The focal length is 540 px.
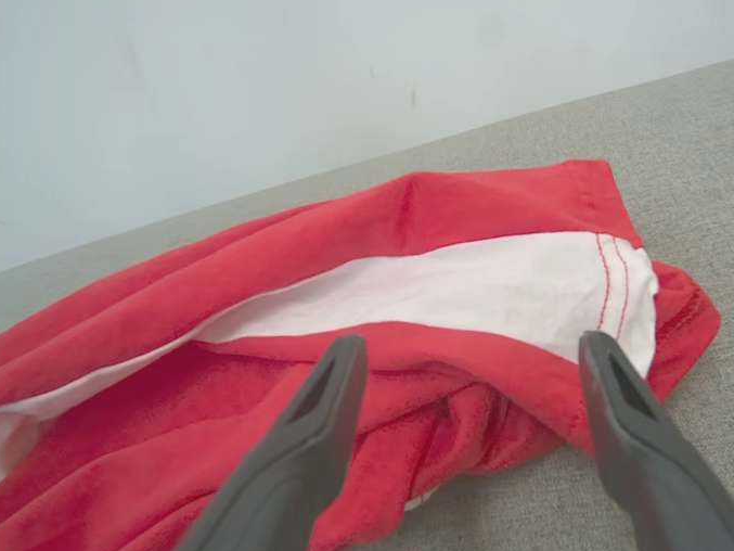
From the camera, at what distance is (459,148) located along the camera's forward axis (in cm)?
40.1

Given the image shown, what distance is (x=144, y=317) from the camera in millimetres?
193

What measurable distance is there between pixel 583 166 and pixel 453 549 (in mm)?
148

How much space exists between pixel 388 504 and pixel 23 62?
73.4cm

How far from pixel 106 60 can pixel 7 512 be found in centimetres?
58.5

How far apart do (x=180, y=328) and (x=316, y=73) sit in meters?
0.492

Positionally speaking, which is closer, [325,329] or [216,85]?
[325,329]

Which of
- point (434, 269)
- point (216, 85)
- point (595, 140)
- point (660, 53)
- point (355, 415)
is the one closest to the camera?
point (355, 415)

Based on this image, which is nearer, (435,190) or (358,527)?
(358,527)

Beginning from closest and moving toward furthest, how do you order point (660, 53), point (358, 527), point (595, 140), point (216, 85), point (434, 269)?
point (358, 527) → point (434, 269) → point (595, 140) → point (660, 53) → point (216, 85)

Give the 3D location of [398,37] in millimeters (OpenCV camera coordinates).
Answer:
(36, -247, 582)

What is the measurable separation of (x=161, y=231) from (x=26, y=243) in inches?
17.85

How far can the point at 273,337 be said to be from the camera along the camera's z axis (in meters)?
0.180

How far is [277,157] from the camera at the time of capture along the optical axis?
27.00 inches

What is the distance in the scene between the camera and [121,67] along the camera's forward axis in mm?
671

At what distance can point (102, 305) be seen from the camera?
226 mm

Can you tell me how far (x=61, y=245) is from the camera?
2.695 feet

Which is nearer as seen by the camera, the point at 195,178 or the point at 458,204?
the point at 458,204

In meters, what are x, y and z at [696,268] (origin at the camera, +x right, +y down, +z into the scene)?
(0.128, -0.005, 0.186)

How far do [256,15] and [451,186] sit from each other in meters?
0.507

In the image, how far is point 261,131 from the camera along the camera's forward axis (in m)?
0.673

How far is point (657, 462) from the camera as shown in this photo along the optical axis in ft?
0.219

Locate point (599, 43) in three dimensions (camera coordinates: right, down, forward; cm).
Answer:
(23.9, -24.3, 53.4)
